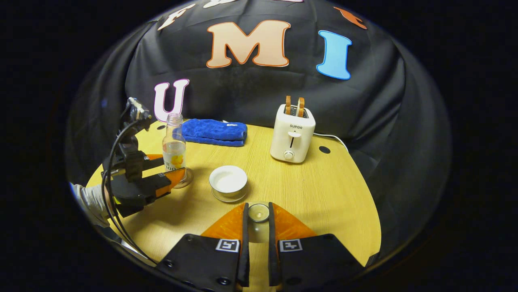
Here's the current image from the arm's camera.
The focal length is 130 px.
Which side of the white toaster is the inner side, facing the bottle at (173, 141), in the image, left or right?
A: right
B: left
B
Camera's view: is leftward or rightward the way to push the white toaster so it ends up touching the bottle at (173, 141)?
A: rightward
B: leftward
B
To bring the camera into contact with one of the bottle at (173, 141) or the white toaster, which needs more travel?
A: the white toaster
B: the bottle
A
